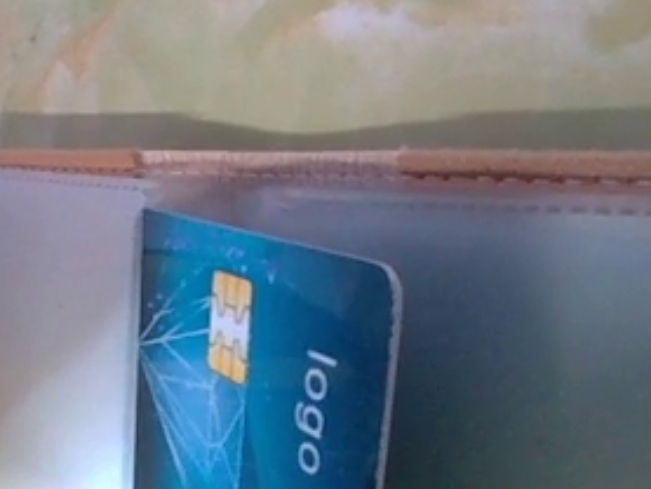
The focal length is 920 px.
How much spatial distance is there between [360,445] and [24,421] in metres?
0.085

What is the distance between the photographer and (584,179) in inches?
3.41

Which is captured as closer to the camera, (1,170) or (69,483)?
(69,483)

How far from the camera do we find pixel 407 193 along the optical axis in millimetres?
99

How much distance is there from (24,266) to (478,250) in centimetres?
8.3

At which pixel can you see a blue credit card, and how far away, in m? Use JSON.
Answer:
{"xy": [264, 469], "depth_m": 0.088}

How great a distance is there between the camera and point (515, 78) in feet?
0.303

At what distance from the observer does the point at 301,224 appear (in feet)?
0.361

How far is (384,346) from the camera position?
7.8 cm

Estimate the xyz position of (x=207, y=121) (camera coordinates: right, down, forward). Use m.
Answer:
(-0.016, -0.017, 0.125)

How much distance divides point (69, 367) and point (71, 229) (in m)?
0.021

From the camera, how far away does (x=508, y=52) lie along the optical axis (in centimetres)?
9.3

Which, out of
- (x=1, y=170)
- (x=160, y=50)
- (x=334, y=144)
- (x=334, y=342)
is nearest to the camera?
(x=334, y=342)

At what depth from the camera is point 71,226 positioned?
5.31 inches

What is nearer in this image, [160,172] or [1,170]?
[160,172]

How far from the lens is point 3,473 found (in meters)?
0.151

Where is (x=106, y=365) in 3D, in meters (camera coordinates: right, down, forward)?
(-0.031, 0.017, 0.126)

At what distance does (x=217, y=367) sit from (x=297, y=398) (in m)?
0.012
